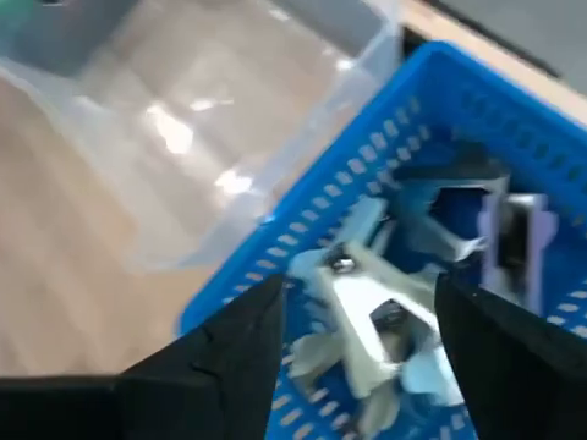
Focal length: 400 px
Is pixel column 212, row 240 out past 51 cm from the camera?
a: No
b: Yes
a
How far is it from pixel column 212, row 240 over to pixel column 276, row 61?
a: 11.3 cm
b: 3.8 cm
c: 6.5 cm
a
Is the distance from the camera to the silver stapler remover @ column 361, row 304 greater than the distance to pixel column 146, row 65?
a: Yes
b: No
b
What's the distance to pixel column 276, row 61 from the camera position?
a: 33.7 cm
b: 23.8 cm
b
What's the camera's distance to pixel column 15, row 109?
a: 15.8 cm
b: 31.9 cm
b
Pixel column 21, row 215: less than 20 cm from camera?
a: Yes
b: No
b
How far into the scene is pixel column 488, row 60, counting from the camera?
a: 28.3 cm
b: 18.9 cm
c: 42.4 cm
b
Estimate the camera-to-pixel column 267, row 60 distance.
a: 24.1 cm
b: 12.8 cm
a
